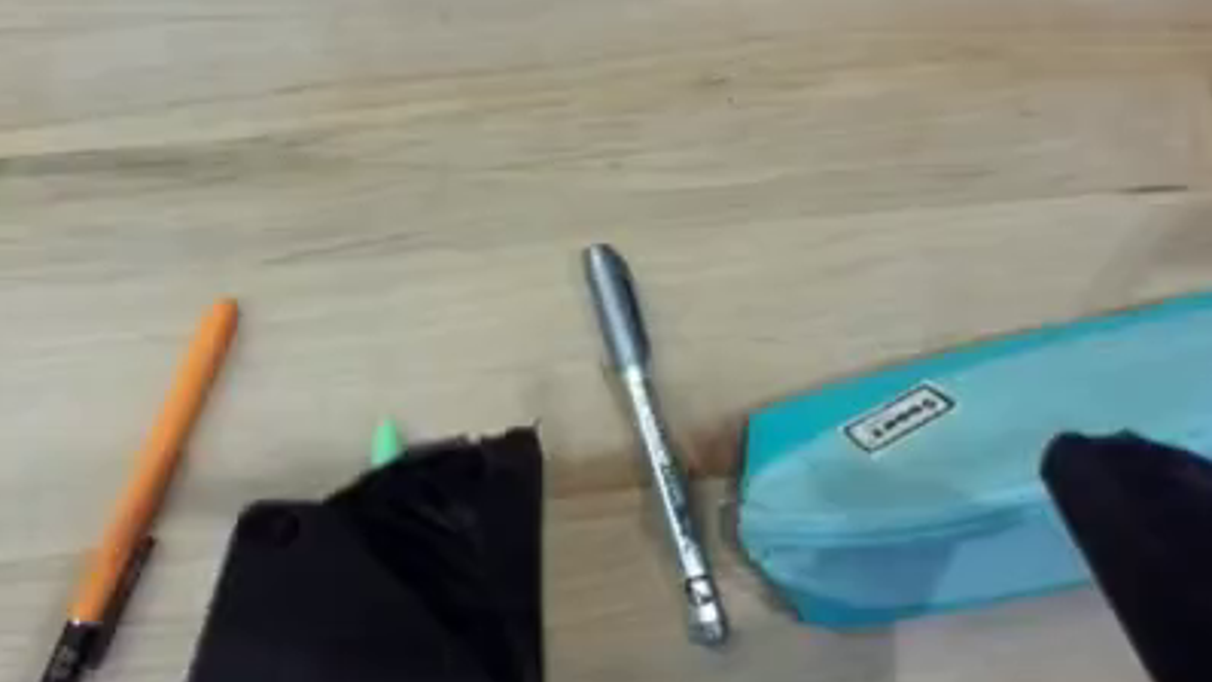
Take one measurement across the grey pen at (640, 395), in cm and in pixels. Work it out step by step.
Real size ≈ 14.0 cm
Edge pixels: (599, 243), (709, 643)
Size in the image = √((709 − 599)² + (643 − 243)²) = 415 px
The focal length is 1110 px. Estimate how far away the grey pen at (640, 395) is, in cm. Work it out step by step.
Distance from the camera = focal length × real size ÷ size in the image = 1110 × 14.0 ÷ 415 = 37.4 cm
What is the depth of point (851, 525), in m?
0.324
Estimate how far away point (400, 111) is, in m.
0.397
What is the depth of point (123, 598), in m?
0.356
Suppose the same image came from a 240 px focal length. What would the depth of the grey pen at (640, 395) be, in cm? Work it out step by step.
Distance from the camera = focal length × real size ÷ size in the image = 240 × 14.0 ÷ 415 = 8.1 cm
